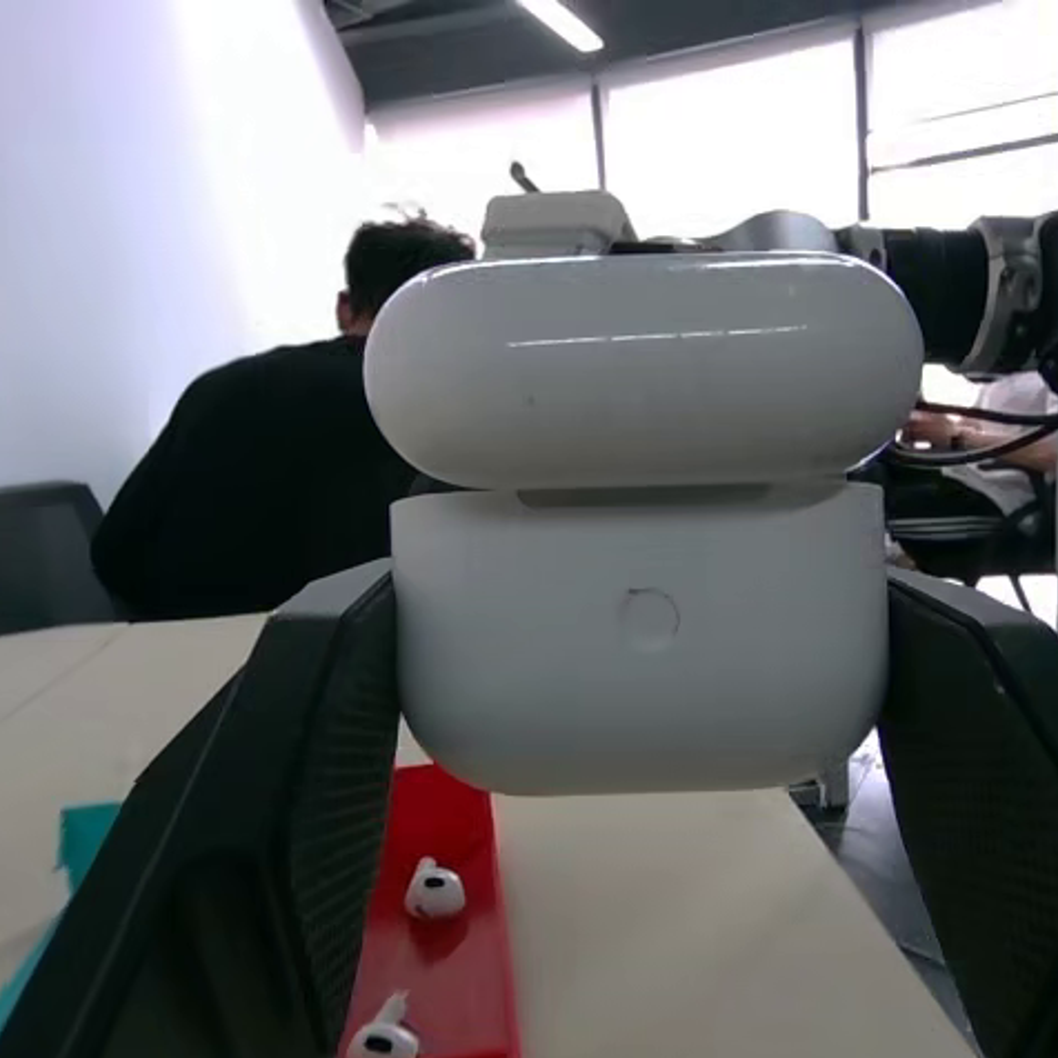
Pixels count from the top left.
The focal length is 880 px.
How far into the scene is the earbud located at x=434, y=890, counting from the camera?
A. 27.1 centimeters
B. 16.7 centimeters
A
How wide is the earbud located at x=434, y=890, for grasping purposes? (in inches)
0.7 inches.
